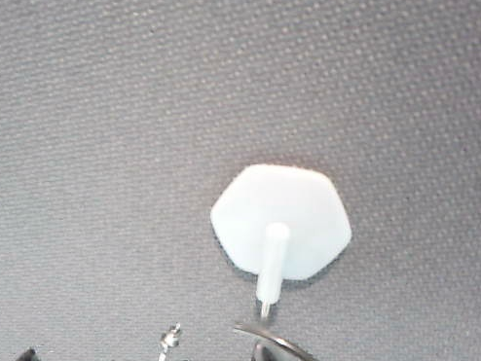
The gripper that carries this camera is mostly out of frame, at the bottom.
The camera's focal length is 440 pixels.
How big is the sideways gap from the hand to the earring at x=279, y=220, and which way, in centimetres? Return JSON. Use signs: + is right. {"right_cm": 2.8}
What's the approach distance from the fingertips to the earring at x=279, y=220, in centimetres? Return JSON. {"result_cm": 1.8}
